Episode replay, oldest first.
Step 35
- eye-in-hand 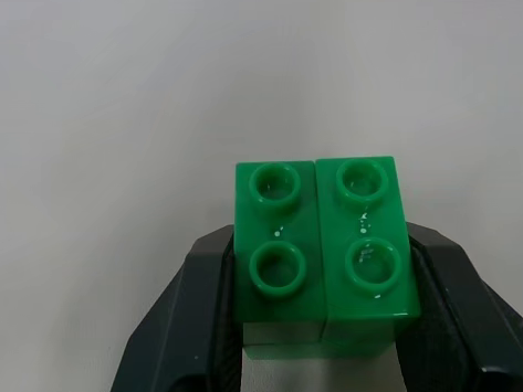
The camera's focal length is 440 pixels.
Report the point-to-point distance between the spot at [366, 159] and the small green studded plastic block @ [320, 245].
20 mm or so.
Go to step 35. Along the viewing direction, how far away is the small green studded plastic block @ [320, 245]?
Maybe 79 mm.
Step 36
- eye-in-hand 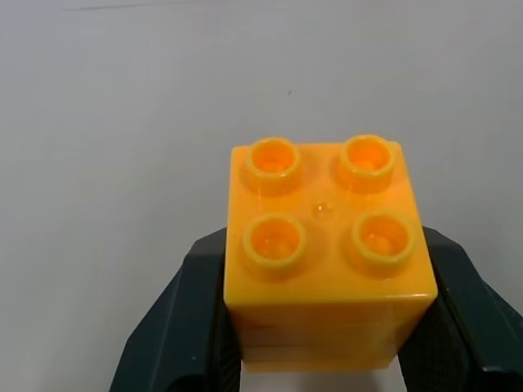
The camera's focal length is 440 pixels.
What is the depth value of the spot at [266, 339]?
76 mm from the camera.
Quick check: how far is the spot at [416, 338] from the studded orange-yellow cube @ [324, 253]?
I'd say 23 mm.
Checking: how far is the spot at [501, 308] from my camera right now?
Close to 62 mm.
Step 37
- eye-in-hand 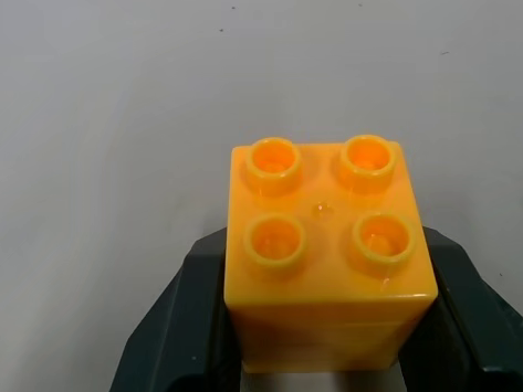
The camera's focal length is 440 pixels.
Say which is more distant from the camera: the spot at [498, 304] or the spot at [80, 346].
The spot at [80, 346] is more distant.
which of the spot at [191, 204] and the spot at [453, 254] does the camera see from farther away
It would be the spot at [191, 204].
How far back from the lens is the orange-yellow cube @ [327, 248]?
It's about 68 mm away.
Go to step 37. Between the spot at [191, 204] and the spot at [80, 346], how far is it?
They're about 42 mm apart.
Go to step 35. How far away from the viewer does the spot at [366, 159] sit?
Estimated at 85 mm.
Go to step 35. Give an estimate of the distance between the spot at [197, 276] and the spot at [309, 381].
approx 37 mm
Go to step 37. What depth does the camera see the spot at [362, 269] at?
I'd say 65 mm.
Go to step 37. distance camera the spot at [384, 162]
80 mm, roughly.
